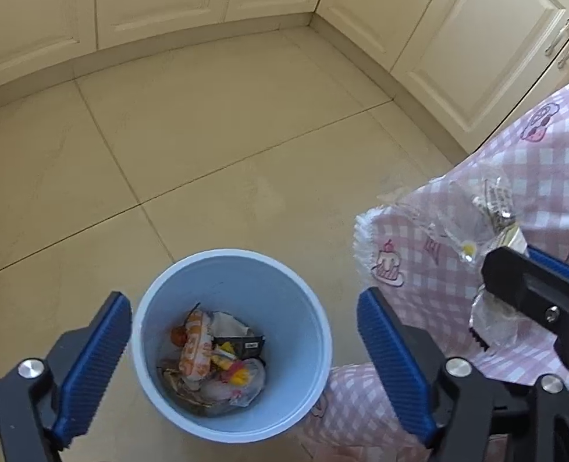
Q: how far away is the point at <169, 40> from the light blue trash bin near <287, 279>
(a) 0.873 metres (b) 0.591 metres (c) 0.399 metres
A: a
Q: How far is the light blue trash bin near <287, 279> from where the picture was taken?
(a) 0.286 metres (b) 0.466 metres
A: b
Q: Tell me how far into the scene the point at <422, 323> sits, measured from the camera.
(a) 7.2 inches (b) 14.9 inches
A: b
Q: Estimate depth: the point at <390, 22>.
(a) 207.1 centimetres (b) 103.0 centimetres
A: b
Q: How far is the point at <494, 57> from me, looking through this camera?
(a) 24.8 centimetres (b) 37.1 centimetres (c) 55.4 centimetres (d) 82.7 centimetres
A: d
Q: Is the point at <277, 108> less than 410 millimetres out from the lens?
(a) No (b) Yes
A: a
